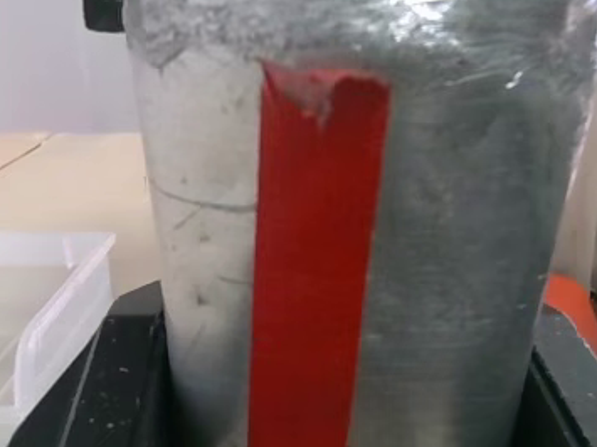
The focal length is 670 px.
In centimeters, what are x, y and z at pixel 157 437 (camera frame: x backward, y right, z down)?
(-6.6, -1.4, 2.2)

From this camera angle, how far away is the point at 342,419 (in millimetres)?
63

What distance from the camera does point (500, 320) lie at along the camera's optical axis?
0.062 meters

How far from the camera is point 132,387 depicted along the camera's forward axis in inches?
2.58

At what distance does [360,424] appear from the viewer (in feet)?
0.208

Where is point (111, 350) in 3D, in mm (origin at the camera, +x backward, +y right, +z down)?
(-71, -20, 14)

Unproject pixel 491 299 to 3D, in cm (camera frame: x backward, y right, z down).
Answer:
(-6.1, 1.7, 0.7)

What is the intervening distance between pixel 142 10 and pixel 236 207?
2.1cm

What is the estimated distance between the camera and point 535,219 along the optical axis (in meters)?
0.061

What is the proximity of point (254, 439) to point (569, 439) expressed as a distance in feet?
0.098

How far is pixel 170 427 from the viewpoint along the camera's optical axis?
0.073 meters

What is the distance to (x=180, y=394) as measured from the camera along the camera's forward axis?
0.230ft

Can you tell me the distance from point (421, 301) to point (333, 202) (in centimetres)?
1.2

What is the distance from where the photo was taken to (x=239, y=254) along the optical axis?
0.060m

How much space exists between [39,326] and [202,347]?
17.7 centimetres

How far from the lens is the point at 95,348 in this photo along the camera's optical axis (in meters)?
0.072

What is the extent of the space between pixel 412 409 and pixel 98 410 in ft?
0.100

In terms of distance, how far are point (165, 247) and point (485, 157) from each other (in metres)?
0.031
